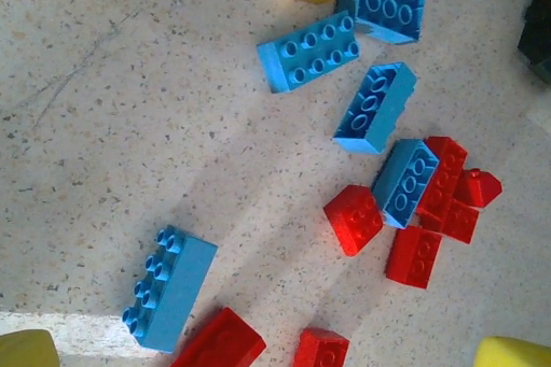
Q: If a tool sweeps the long blue brick seen at x=369, y=122 leftward in the camera image, does the long blue brick seen at x=369, y=122 get closer to the red lego seen at x=225, y=348?
A: yes
Q: If you rotated this photo by 180 degrees, would the long blue brick seen at x=369, y=122 be the higher of the two, compared with the red lego seen at x=225, y=348?
A: no
Q: If the gripper ignored the item closer to the image's top edge, which of the long blue brick seen at x=369, y=122 or the red lego seen at x=225, y=348 would it pick?
A: the red lego
Q: If the long blue brick seen at x=369, y=122 and the red lego seen at x=225, y=348 traded places in a tray, with the long blue brick seen at x=369, y=122 moving to where the red lego seen at x=225, y=348 is, which way in the image would the long blue brick seen at x=369, y=122 move, right or left?
A: left
